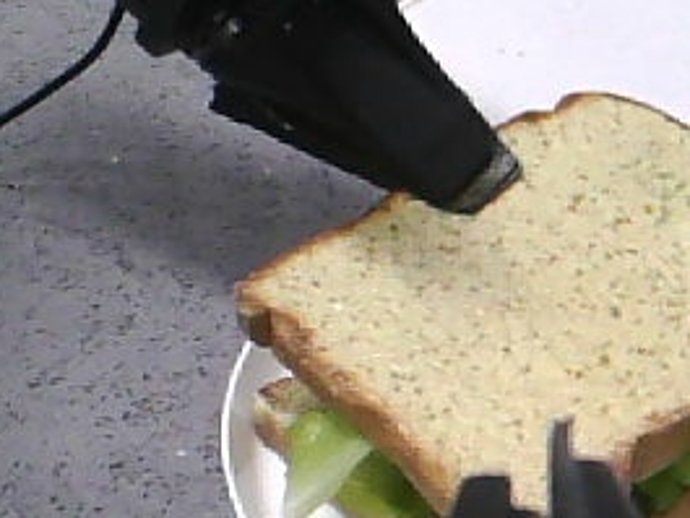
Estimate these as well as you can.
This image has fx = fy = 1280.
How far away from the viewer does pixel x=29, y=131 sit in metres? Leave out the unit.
0.517
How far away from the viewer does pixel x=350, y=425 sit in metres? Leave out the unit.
0.334
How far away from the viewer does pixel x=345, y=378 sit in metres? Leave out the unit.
0.327
